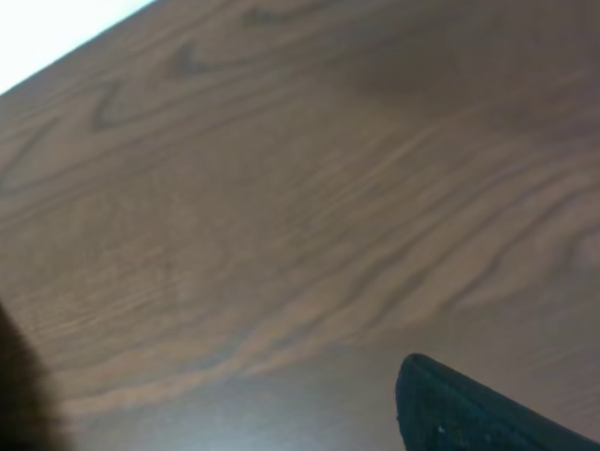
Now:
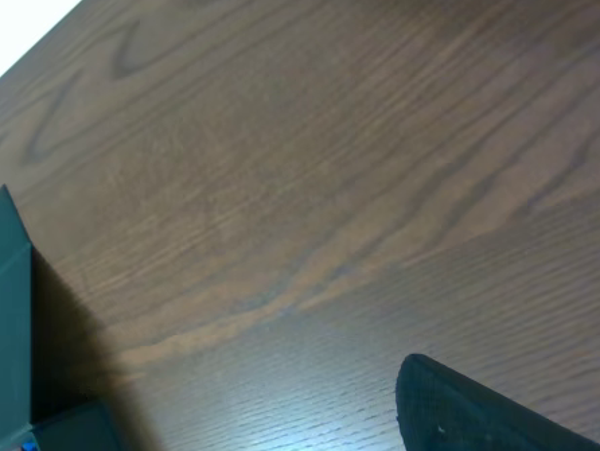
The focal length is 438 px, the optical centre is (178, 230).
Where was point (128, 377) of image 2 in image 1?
[67, 428]
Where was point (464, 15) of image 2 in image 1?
[409, 128]
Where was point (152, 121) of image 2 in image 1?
[123, 177]
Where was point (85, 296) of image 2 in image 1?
[33, 339]
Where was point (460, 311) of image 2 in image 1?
[389, 392]
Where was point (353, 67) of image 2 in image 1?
[312, 157]
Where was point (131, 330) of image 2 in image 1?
[76, 379]
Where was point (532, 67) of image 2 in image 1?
[460, 182]
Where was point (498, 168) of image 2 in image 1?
[428, 265]
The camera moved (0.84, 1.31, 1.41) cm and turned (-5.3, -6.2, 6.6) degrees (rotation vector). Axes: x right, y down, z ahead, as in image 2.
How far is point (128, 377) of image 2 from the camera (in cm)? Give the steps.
Same point in image 1: (67, 428)
Lens distortion: small
With the camera's turn undone = (67, 428) rotated by (5.3, 6.2, -6.6) degrees = (139, 386)
Parallax in x = 139 − 128 = 11 px
Pixels from centre = 139 − 178 = -39 px
Depth = (focal length × move right − pixels from centre × move ahead) ÷ parallax = (438 × 0.84 − (-39) × 1.41) ÷ 11 = (367.92 − (-54.99)) ÷ 11 = 422.91 ÷ 11 = 38.4 cm
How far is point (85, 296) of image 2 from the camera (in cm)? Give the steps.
Same point in image 1: (33, 339)
Lens distortion: small
With the camera's turn undone = (33, 339) rotated by (5.3, 6.2, -6.6) degrees = (97, 307)
Parallax in x = 97 − 85 = 12 px
Pixels from centre = 97 − 178 = -81 px
Depth = (focal length × move right − pixels from centre × move ahead) ÷ parallax = (438 × 0.84 − (-81) × 1.41) ÷ 12 = (367.92 − (-114.21)) ÷ 12 = 482.13 ÷ 12 = 40.2 cm
